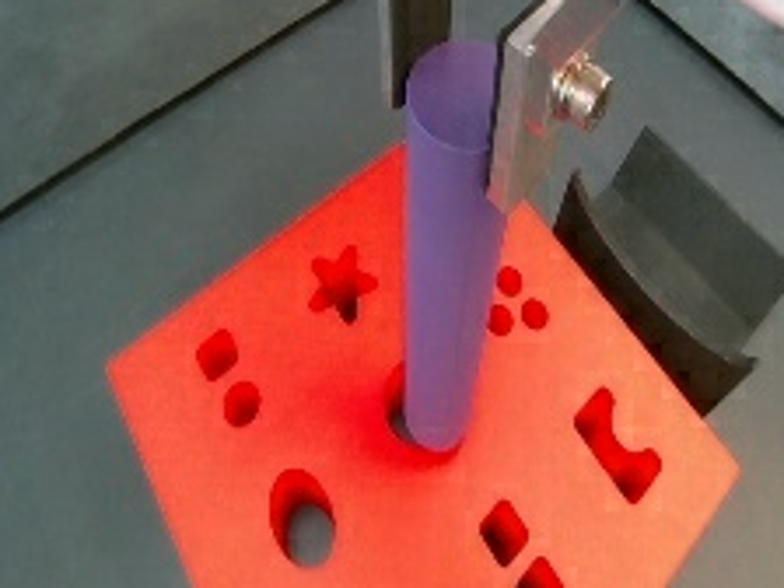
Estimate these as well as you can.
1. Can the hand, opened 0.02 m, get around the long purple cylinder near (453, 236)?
Nope.
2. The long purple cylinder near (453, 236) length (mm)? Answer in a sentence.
A ruler laid along the long purple cylinder near (453, 236) would read about 150 mm.
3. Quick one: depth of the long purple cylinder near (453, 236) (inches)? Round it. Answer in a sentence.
The long purple cylinder near (453, 236) has a depth from the camera of 7 in.
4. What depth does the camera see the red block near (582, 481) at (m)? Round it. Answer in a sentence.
In camera coordinates, the red block near (582, 481) has a depth of 0.26 m.
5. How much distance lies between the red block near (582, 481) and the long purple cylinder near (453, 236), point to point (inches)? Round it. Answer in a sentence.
In the real scene, the red block near (582, 481) and the long purple cylinder near (453, 236) are separated by 6 in, point to point.
